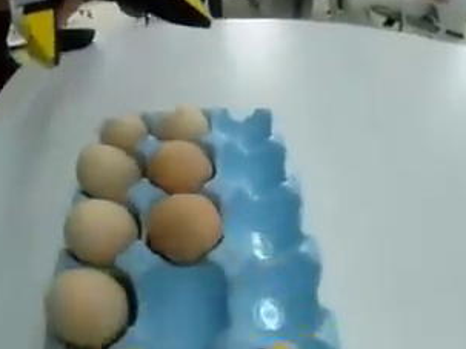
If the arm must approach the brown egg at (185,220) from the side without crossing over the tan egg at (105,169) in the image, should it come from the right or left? Right.
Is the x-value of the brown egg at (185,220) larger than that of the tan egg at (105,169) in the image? Yes.
